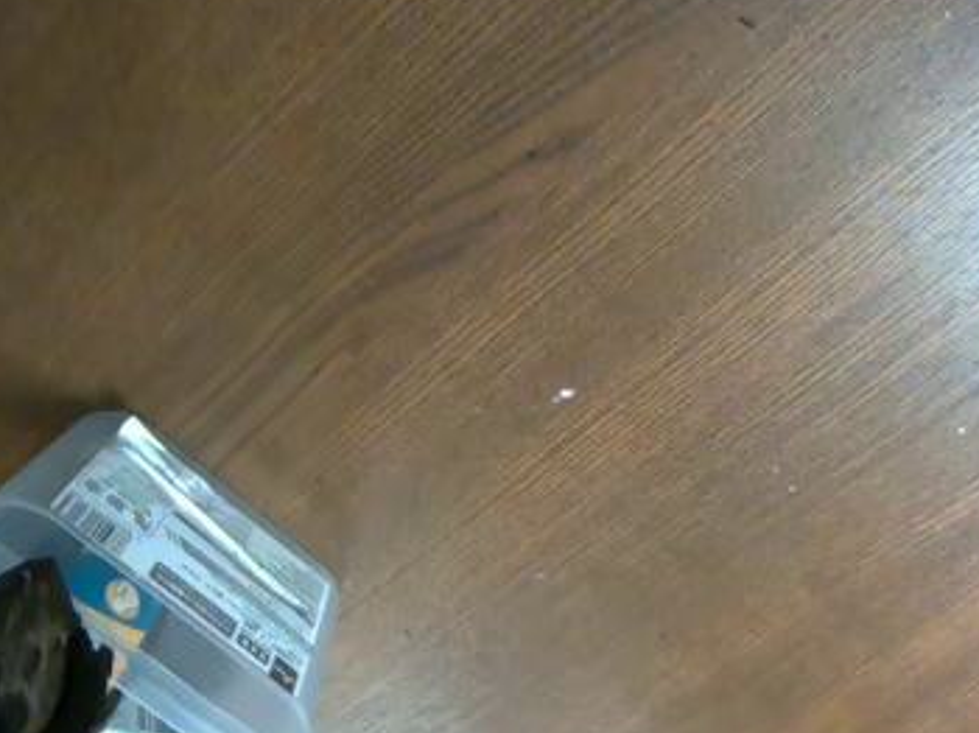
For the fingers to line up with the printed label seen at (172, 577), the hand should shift ten centimetres left.
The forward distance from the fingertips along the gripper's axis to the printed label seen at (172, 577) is thirteen centimetres.
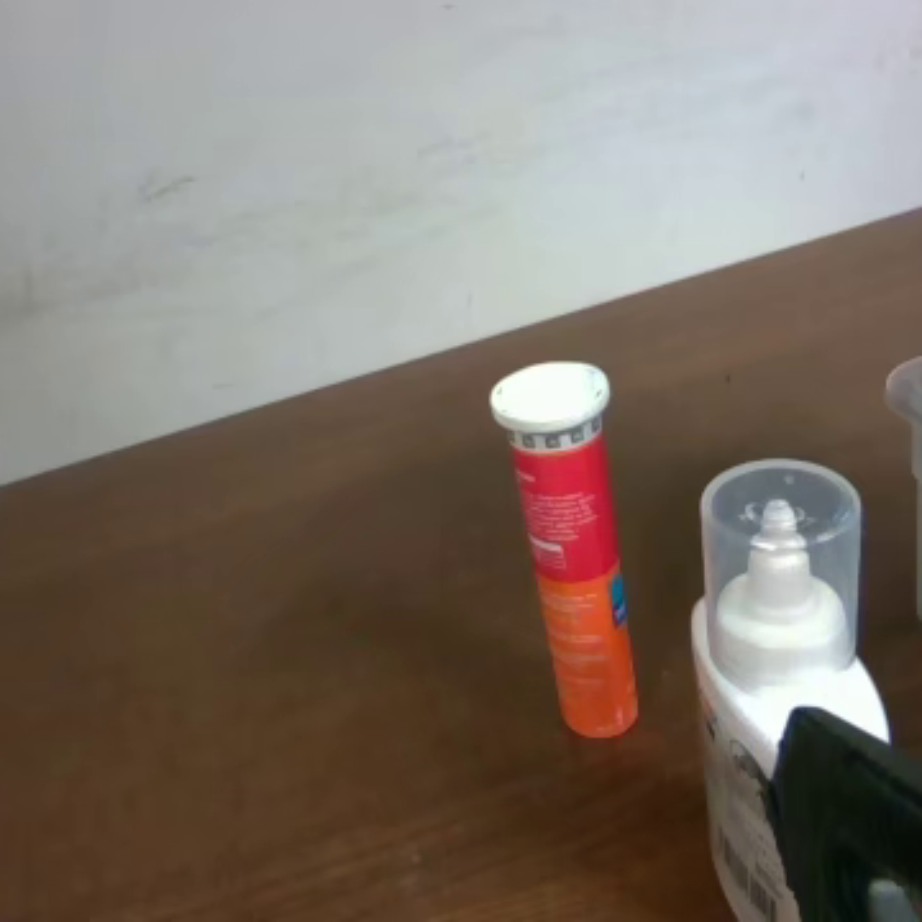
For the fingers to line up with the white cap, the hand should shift five centimetres right.
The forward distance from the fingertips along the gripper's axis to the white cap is fifteen centimetres.
